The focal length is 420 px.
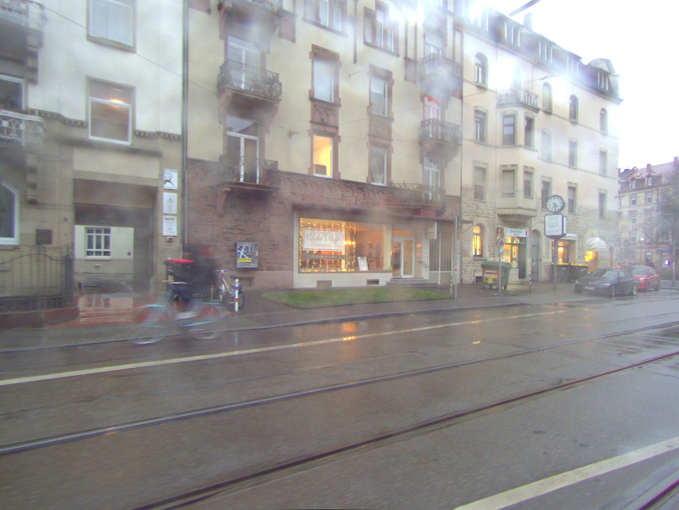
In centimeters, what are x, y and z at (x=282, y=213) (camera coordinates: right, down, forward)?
(-254, -175, 1863)

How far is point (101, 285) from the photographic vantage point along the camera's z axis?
1832 cm

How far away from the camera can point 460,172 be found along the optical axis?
2573 centimetres

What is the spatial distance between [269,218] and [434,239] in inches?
425

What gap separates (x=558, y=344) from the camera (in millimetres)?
7531

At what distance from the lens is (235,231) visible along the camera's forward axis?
17330 mm

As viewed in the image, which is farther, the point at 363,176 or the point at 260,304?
the point at 363,176

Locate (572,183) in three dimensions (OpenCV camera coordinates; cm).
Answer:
(1849, -545, 3368)

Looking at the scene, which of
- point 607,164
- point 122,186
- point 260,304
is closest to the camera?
point 260,304

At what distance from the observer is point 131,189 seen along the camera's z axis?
15.7m

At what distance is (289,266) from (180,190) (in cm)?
560

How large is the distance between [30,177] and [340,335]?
13.6 metres

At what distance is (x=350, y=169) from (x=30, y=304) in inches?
581

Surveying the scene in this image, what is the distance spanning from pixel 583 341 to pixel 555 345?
104 centimetres

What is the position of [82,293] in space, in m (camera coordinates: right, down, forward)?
(-8.86, 1.25, 14.15)

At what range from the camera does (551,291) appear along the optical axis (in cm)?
2132

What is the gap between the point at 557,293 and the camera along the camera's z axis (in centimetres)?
2112

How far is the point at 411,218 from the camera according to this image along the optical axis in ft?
76.5

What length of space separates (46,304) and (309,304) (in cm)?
664

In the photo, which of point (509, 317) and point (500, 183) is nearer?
point (509, 317)

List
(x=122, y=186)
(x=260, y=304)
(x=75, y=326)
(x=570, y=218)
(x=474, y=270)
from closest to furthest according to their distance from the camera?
(x=75, y=326)
(x=260, y=304)
(x=122, y=186)
(x=474, y=270)
(x=570, y=218)

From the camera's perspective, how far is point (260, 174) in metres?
18.0
